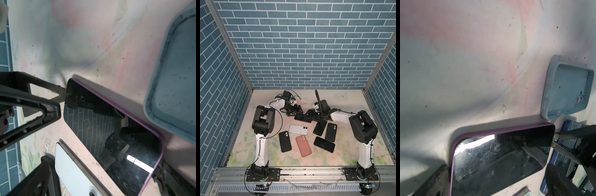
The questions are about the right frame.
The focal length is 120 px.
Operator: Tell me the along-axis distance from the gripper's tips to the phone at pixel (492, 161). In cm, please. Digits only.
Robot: 2.1
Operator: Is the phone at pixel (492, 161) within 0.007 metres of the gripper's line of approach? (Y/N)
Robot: N
